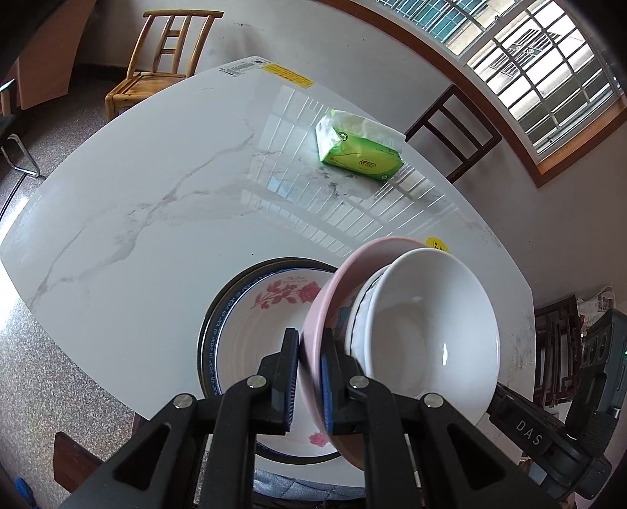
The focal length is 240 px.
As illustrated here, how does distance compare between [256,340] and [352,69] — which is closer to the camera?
[256,340]

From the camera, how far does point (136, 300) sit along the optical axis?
0.183 metres

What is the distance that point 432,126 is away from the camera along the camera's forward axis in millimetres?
806

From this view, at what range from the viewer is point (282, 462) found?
0.509 feet

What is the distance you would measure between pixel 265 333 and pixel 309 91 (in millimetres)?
535

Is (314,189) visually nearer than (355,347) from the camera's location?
No

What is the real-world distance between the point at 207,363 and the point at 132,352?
7.9 cm

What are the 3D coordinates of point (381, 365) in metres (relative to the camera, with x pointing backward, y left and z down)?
(-0.151, -0.050, 0.065)

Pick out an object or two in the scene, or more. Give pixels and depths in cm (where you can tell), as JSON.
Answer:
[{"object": "blue-rimmed plate", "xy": [210, 337], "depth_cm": 17.4}, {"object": "green tissue pack", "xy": [361, 151], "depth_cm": 33.4}, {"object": "marble table", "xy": [129, 204], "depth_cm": 20.8}, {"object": "pink bowl", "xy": [333, 298]}, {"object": "dark chair", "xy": [455, 129], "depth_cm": 83.8}, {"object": "rose-patterned plate", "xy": [267, 321], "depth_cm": 19.4}]

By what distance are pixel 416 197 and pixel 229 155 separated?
36.0cm

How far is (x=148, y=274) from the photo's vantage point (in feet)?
0.645

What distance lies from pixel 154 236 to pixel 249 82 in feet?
1.300

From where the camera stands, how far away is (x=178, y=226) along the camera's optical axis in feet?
0.742

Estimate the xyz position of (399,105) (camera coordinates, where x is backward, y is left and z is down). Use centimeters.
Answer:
(-85.9, -41.8, -75.8)

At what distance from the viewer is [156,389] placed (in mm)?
164

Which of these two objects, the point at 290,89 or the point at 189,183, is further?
the point at 290,89

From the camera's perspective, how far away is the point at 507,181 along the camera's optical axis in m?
0.877

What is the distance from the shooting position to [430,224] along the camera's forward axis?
423mm
